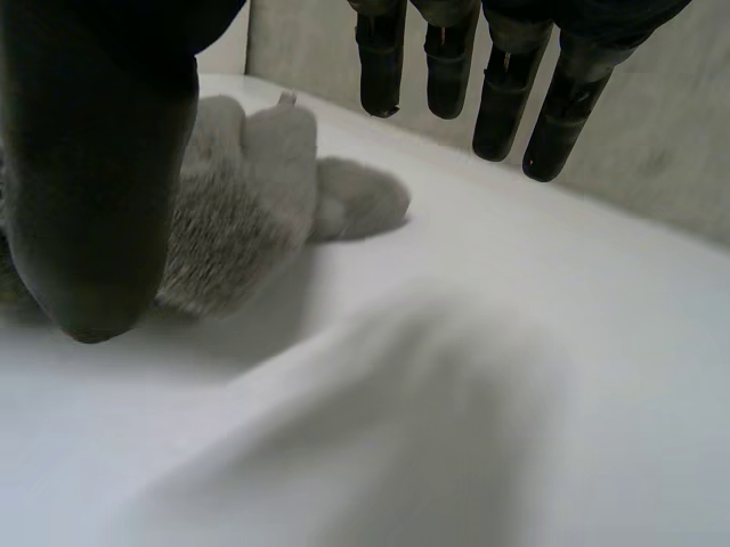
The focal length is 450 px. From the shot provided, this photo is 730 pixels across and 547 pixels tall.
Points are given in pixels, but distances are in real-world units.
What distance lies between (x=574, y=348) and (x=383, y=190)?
8.44 inches

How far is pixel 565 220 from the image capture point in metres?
0.536

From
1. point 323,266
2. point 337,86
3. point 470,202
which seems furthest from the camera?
point 337,86

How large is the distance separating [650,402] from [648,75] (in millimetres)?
434

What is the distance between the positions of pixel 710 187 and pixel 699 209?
0.028 metres

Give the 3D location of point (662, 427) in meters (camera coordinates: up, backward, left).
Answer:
(-0.104, -0.293, -0.198)

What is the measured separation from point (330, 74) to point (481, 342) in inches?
26.19

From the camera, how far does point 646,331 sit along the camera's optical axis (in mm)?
378

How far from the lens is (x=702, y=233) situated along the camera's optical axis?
1.826 ft

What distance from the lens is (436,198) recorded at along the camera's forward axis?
52.3cm

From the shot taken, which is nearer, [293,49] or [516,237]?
[516,237]

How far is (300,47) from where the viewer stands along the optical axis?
855mm

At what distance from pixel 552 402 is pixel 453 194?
0.304 metres

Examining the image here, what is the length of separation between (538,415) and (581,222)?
0.330m

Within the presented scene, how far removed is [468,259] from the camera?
42.1cm

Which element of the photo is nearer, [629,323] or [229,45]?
[629,323]

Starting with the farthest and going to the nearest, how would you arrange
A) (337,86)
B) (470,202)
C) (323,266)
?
1. (337,86)
2. (470,202)
3. (323,266)

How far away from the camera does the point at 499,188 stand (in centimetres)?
58.6

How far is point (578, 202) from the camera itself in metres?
0.592

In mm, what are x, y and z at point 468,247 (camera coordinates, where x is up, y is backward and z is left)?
(21, -439, -105)

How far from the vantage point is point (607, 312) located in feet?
1.281

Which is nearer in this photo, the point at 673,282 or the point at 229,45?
the point at 673,282

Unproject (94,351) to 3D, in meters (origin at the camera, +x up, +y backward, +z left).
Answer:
(-0.048, -0.263, 0.158)
